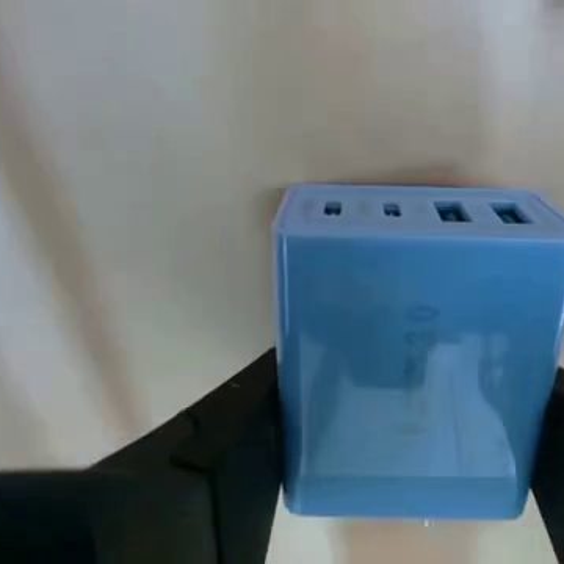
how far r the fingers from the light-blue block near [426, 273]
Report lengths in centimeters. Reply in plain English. The light-blue block near [426, 273] is 4.4 centimetres away.
